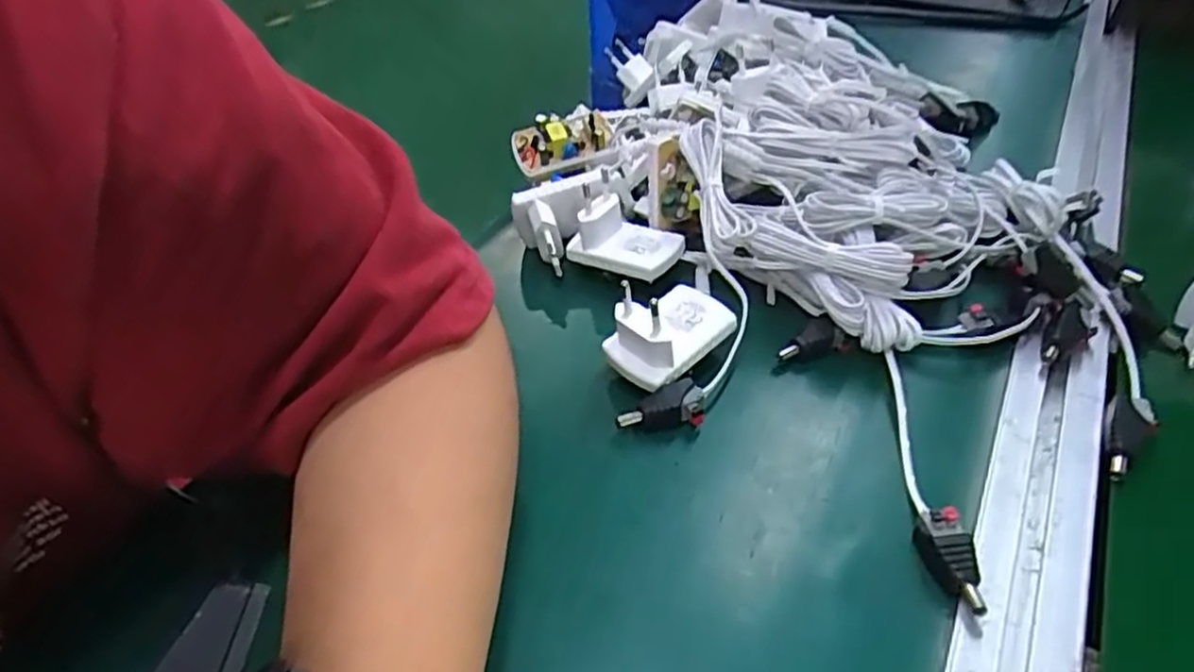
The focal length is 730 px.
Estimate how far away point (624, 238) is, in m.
0.384
